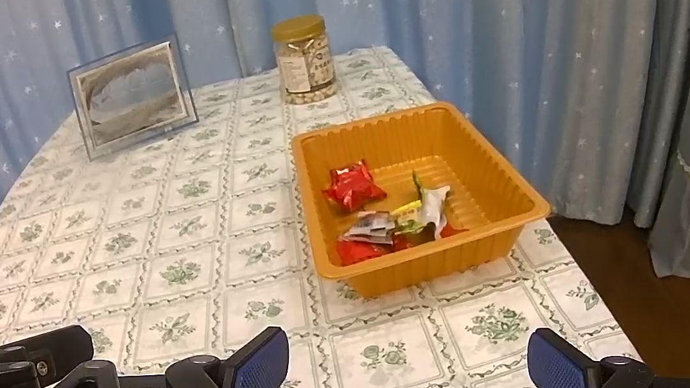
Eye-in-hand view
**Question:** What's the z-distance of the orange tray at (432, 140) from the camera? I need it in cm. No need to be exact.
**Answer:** ~64 centimeters

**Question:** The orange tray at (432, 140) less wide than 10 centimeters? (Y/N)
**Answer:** N

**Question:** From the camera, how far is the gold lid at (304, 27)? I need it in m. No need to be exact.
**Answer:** ~0.76 meters

